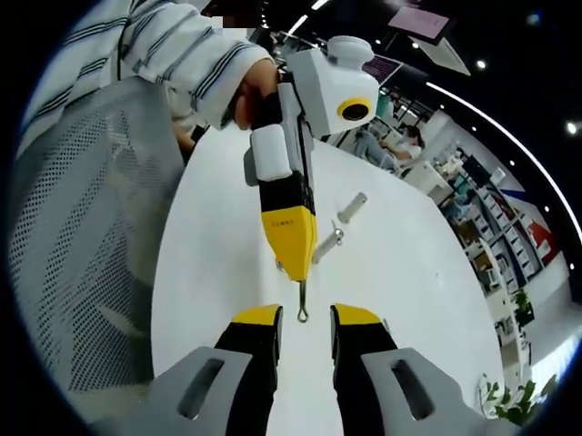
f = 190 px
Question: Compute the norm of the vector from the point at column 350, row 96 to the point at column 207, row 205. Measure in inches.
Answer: 8.4 in

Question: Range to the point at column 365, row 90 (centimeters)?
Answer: 11.4 cm

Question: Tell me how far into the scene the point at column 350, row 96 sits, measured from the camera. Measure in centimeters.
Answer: 11.7 cm

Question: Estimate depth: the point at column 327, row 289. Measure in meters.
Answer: 0.244 m

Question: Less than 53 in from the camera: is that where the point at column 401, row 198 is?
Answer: Yes

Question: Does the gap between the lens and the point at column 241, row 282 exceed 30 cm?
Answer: No

